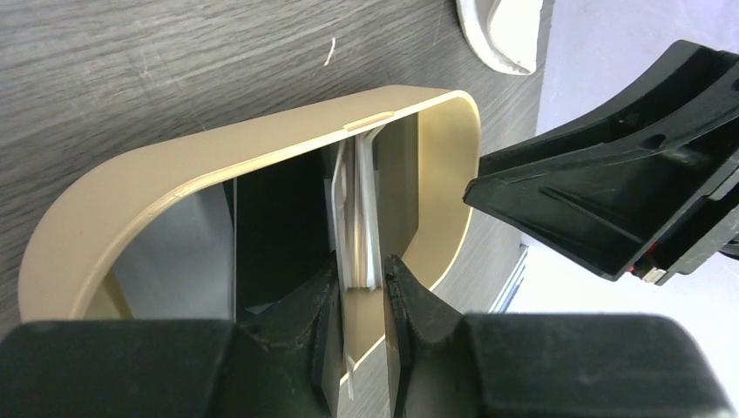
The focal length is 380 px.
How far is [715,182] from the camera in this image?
144mm

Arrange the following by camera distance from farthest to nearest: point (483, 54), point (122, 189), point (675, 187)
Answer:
point (483, 54) → point (675, 187) → point (122, 189)

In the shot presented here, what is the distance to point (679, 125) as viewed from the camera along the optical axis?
0.145m

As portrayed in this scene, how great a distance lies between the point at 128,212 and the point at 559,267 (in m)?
0.636

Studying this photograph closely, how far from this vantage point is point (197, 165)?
0.285 ft

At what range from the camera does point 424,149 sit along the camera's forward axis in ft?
0.684

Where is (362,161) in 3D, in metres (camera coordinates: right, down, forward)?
(-0.003, -0.020, 0.151)

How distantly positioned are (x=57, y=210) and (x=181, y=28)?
0.192ft

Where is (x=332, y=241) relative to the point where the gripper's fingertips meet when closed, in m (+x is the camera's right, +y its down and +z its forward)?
(-0.014, -0.004, 0.024)

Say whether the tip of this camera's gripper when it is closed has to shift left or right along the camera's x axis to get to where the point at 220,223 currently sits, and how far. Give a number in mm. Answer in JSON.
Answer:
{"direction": "left", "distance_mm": 48}

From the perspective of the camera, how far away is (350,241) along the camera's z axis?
0.556ft

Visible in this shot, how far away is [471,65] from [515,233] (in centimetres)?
31.5

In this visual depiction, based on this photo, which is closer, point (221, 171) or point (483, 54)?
point (221, 171)

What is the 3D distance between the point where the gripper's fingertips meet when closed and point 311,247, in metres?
0.028

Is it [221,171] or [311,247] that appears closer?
[221,171]

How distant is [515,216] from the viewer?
0.186 metres

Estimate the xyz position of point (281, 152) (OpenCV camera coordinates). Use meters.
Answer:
(-0.022, -0.015, 0.095)

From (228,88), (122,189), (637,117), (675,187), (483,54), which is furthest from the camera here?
(483,54)

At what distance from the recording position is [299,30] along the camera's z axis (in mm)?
139

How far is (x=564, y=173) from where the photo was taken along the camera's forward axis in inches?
6.62

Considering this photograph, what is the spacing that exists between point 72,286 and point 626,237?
7.88 inches

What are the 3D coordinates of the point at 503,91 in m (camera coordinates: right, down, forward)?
(0.116, -0.105, 0.325)

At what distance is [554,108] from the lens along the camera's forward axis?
0.440m

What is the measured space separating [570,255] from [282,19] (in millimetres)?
165

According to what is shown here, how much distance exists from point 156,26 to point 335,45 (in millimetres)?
72

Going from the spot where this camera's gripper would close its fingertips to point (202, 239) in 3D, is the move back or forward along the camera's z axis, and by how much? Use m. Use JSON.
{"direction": "back", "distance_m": 0.026}

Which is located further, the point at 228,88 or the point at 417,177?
the point at 417,177
